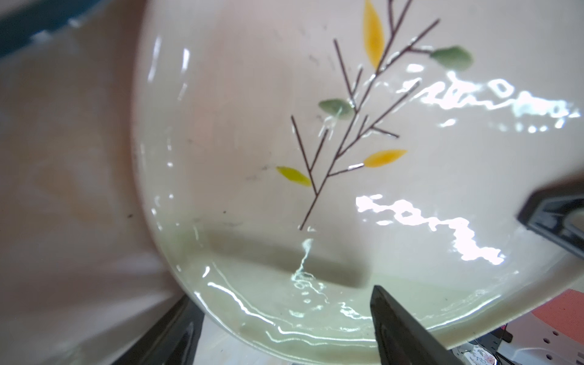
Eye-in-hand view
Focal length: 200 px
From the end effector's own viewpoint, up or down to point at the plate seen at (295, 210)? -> Needs to go up.
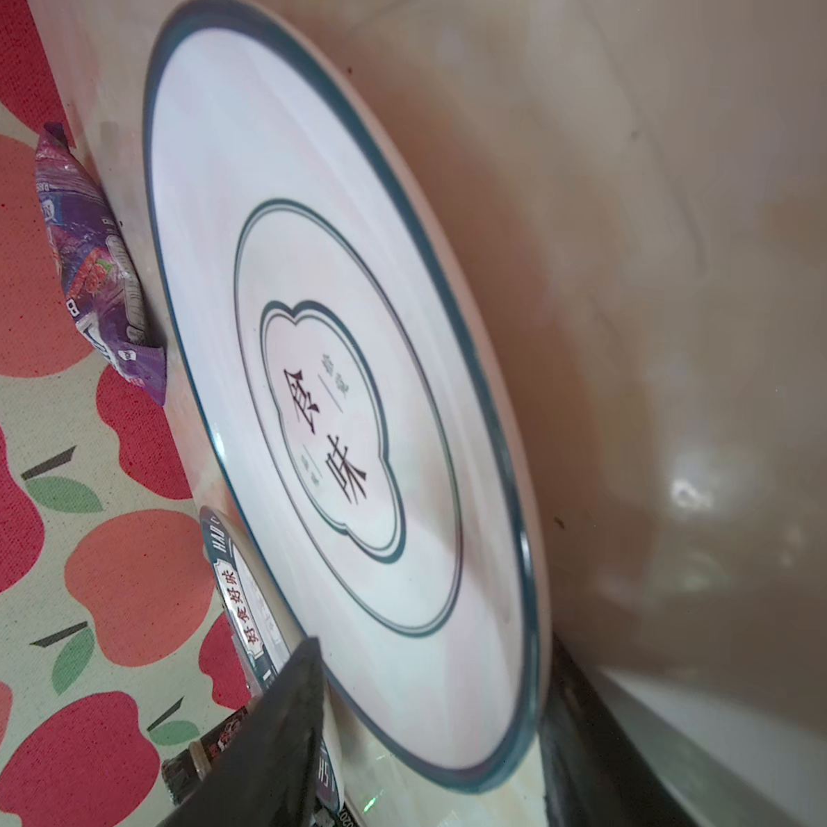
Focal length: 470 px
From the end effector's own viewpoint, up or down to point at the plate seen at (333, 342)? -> Needs to go up.
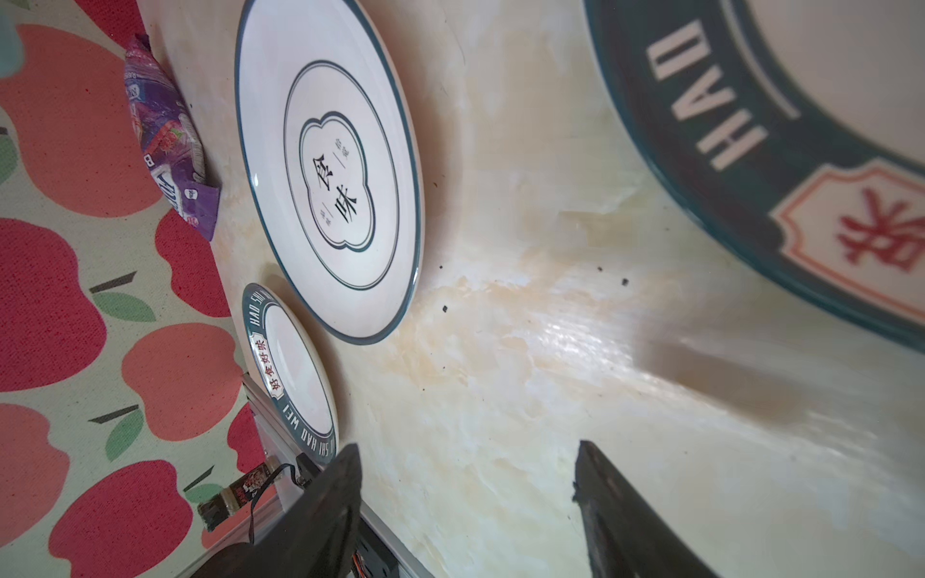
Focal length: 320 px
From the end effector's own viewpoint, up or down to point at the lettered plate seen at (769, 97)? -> Needs to go up.
